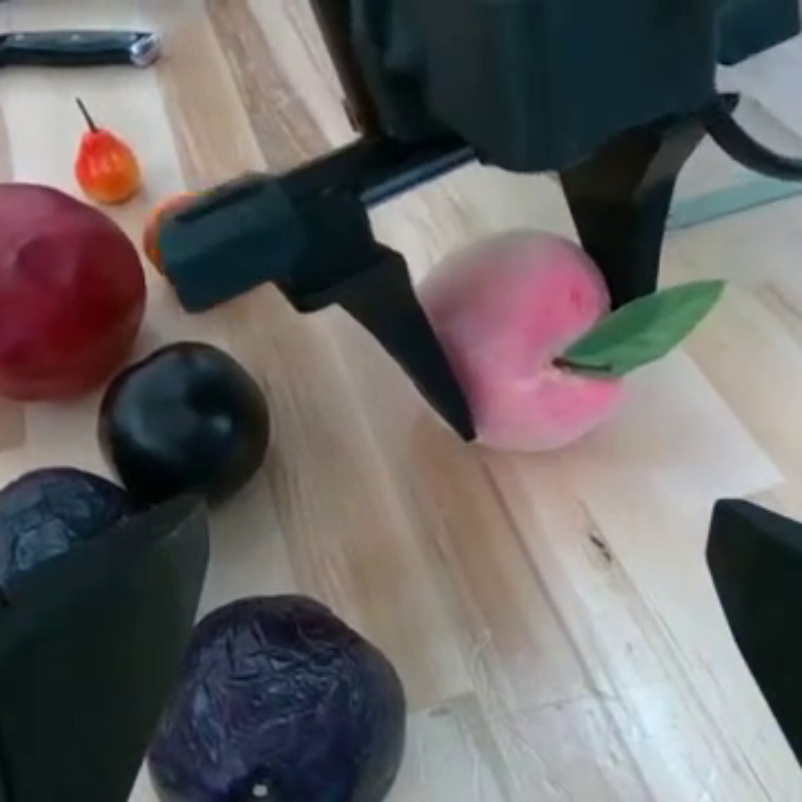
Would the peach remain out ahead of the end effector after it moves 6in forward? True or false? false
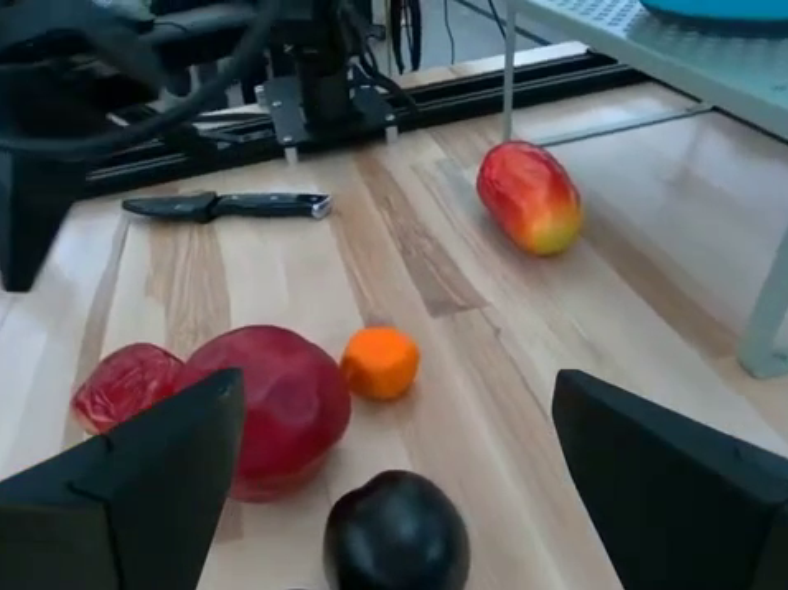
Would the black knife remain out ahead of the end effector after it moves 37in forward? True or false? false
